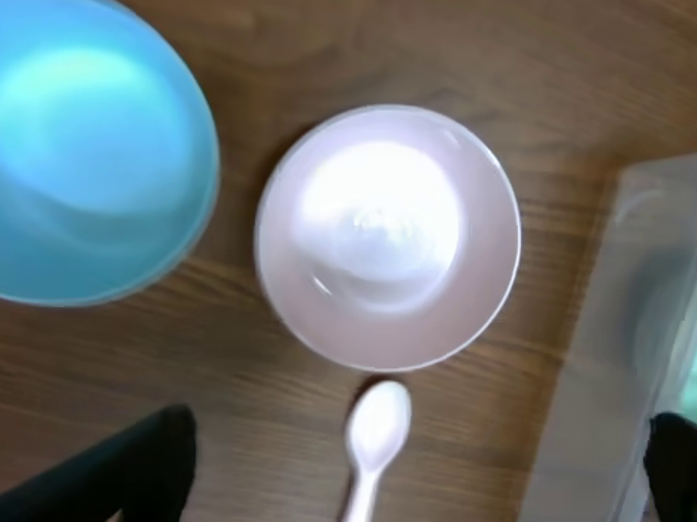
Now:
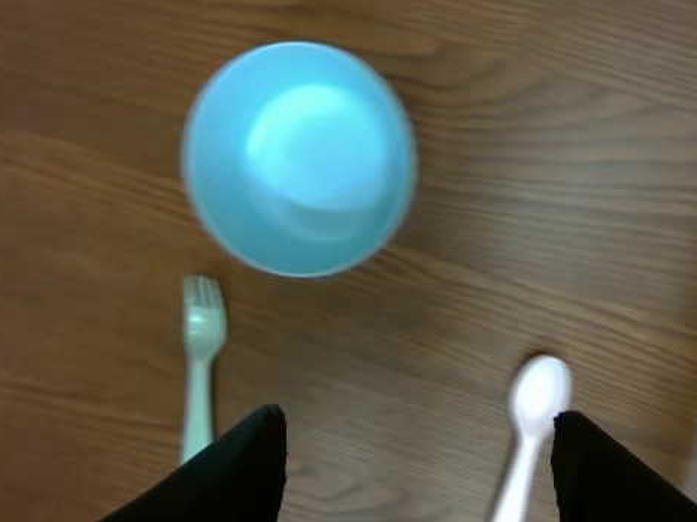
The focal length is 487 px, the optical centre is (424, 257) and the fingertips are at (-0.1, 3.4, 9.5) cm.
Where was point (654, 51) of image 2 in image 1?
[494, 56]
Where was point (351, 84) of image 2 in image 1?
[139, 50]
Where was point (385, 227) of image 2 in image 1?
[188, 235]
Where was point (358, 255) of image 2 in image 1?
[151, 272]
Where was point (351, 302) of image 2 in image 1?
[142, 329]
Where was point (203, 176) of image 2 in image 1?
out of view
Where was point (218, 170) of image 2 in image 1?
out of view
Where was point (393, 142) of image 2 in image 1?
[197, 131]
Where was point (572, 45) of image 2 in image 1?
[412, 38]
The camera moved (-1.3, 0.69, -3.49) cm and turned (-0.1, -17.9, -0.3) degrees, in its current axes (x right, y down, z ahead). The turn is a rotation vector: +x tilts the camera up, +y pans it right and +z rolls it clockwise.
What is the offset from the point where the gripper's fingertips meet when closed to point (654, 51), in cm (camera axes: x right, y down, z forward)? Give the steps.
Match in image 1: (494, 56)
Lens distortion: small
With the camera's turn undone = (494, 56) rotated by (0.1, 17.9, 0.3) degrees = (664, 35)
Disparity in y = 35 - 51 = -16 px
Pixels from centre = 35 - 257 = -222 px
Depth = (focal length * move down - pixels from centre * move ahead) / disparity = (487 * 0.69 - (-222) * (-3.49)) / (-16) = (336.03 - 774.78) / (-16) = -438.75 / (-16) = 27.4 cm
Right of the camera ~ 13.1 cm
Down from the camera ~ -11.7 cm
Offset = (right, down, depth) - fingertips = (13.1, -11.7, 27.4) - (-0.1, 3.4, 9.5) = (13.2, -15.1, 17.9) cm
Between the fingers? no
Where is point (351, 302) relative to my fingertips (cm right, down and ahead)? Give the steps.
Match in image 1: (142, 329)
Lens distortion: small
With the camera's turn undone = (142, 329) rotated by (0.1, 17.9, 0.3) degrees = (319, 319)
Disparity in x = 319 - 351 = -32 px
Pixels from centre = 319 - 424 = -105 px
Depth = (focal length * move right - pixels from centre * move ahead) / disparity = (487 * (-1.3) - (-105) * (-3.49)) / (-32) = (-633.1 - 366.45) / (-32) = -999.55 / (-32) = 31.2 cm
Right of the camera = (x - centre x) * depth / focal length = (351 - 424) * 31.2 / 487 = -4.7 cm
Down from the camera = (y - centre y) * depth / focal length = (302 - 257) * 31.2 / 487 = 2.9 cm
Offset = (right, down, depth) - fingertips = (-4.7, 2.9, 31.2) - (-0.1, 3.4, 9.5) = (-4.6, -0.5, 21.7) cm
Between the fingers? no
